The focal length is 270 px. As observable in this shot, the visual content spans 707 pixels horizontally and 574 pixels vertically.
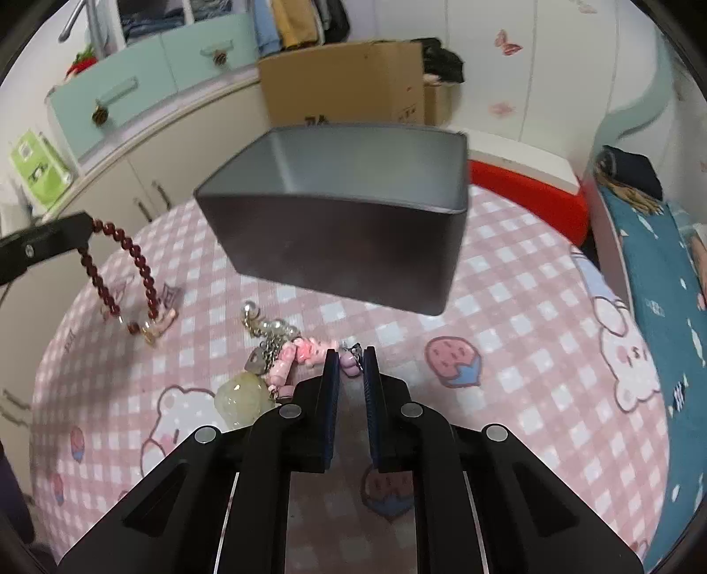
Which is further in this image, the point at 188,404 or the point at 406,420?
the point at 188,404

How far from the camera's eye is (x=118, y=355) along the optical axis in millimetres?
151

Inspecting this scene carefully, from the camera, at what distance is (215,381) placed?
0.135 metres

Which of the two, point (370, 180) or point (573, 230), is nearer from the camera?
point (370, 180)

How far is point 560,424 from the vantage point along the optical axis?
0.095 metres

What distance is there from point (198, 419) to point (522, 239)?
241mm

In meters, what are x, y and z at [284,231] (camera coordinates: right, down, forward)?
(-0.031, -0.030, 0.128)

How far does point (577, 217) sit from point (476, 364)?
1.148 metres

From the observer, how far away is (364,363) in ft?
0.351

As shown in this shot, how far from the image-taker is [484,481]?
0.177 feet

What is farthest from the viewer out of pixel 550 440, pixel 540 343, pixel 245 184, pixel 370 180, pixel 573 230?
pixel 573 230

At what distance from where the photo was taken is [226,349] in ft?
0.482

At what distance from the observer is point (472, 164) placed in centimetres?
92.4

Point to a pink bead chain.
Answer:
(305, 353)

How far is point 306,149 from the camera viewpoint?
0.611ft

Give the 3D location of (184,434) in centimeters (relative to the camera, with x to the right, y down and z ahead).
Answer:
(-9.0, 7.7, 11.6)

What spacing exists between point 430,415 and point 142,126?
36.68 inches

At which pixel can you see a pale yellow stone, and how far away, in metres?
[239, 398], 0.119 metres

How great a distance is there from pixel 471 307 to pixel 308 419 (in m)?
0.110
